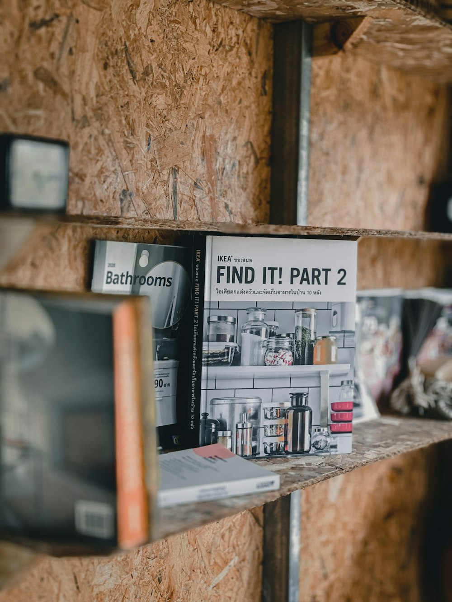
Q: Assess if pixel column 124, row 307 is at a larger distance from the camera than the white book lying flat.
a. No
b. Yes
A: a.
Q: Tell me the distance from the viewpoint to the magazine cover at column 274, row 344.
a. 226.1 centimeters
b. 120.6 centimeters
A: b.
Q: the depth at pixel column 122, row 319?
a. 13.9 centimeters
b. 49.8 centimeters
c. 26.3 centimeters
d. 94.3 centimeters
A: d.
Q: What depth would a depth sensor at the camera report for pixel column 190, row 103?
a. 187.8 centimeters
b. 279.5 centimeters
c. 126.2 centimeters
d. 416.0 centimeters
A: c.
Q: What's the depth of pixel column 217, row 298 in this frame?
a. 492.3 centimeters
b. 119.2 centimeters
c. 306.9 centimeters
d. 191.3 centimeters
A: b.
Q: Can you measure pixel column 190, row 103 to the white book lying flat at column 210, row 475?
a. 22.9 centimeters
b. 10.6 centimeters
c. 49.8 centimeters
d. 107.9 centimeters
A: c.
